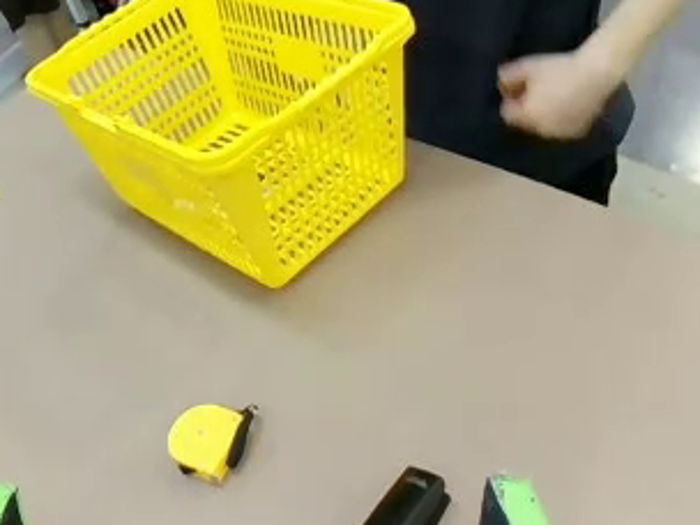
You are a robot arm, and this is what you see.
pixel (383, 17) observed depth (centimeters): 74.3
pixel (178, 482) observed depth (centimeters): 64.6
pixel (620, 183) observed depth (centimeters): 216.1
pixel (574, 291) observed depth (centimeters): 70.2
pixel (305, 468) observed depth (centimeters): 63.3
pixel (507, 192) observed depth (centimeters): 80.9
